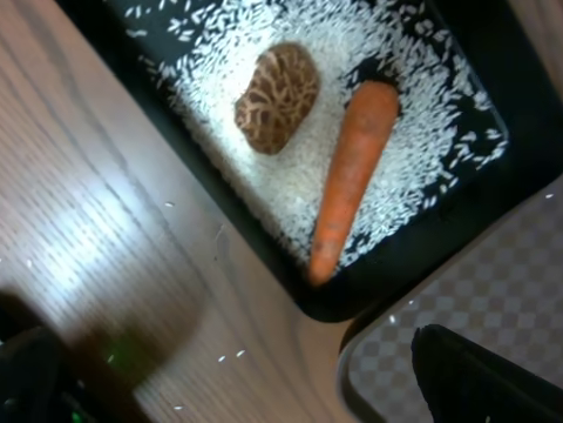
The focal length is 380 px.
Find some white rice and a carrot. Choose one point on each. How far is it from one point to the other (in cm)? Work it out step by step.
White rice: pixel (347, 31), depth ≈ 23.5 cm
Carrot: pixel (371, 113), depth ≈ 21.8 cm
Offset across the image ≈ 5.6 cm
Depth offset = 23.5 - 21.8 = 1.7 cm
Distance = √(offset across the image² + depth offset²) = √(5.6² + 1.7²) = 5.9 cm
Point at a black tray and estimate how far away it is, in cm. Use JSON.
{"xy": [361, 291], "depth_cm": 26.2}
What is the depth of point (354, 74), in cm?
24.1
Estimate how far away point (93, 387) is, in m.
0.29
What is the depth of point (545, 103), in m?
0.22
